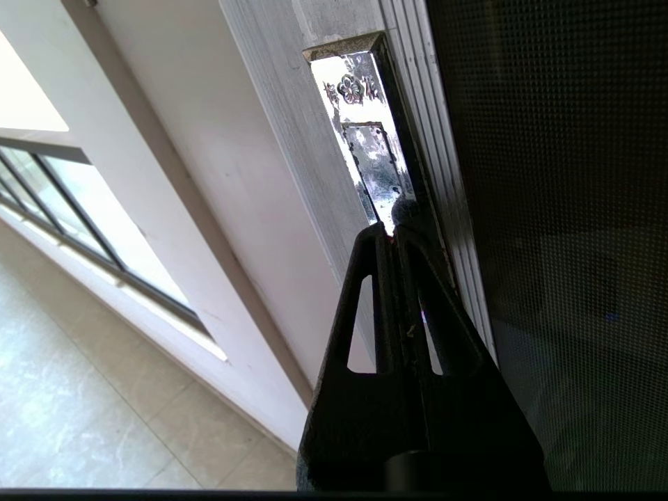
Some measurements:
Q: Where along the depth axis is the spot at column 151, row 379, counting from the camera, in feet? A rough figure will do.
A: approximately 8 ft
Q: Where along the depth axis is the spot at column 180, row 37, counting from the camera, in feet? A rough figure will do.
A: approximately 2 ft
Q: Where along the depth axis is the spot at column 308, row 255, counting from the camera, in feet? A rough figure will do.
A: approximately 2 ft
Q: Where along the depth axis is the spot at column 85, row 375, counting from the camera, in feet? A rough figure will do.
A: approximately 9 ft
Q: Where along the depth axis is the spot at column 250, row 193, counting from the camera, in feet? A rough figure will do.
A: approximately 2 ft
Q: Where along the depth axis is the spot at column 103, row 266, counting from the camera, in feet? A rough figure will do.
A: approximately 8 ft
